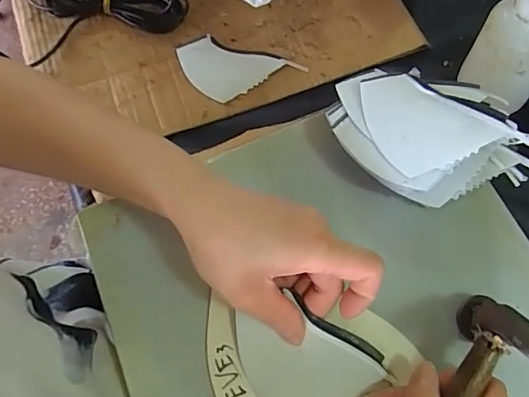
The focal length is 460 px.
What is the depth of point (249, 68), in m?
0.44
